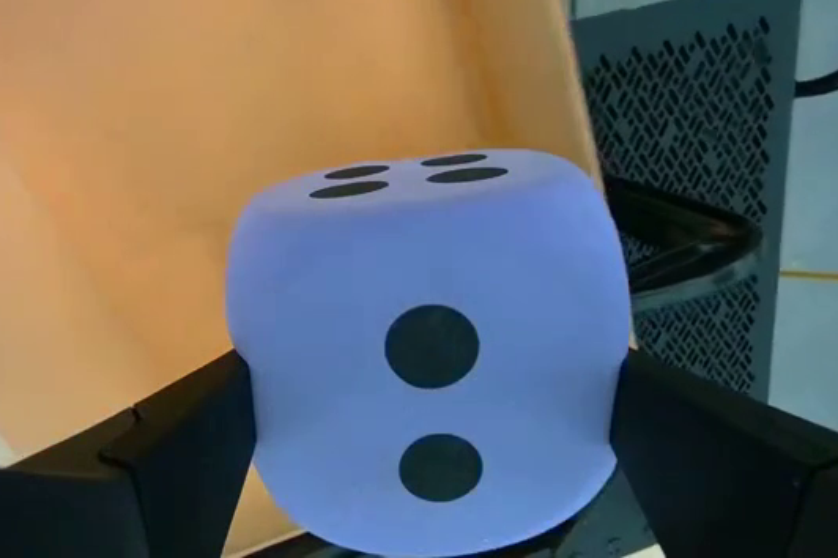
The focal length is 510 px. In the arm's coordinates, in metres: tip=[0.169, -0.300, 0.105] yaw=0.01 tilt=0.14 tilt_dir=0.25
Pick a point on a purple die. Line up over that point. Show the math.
Purple die: pixel (422, 338)
Where the gripper would land: (428, 364)
Offset right in the image ≈ -0.005 m
Offset up in the image ≈ 0.014 m
Image right, in the arm's axes = (cos(yaw), sin(yaw)) = (cos(0.01), sin(0.01)) = (1.000, 0.010)
Image up, in the arm's axes = (-sin(yaw), cos(yaw)) = (-0.010, 1.000)
Move = offset right × image right + offset up × image up = -0.005 × (1.000, 0.010) + 0.014 × (-0.010, 1.000) = (-0.005, 0.014) m
Target = tip + move = (0.169, -0.300) + (-0.005, 0.014) = (0.164, -0.286) m
Distance to move = √((-0.005)² + 0.014²) = 0.015 m
Lined up before the move (within 0.02 m)? 0.015 < 0.02, so yes
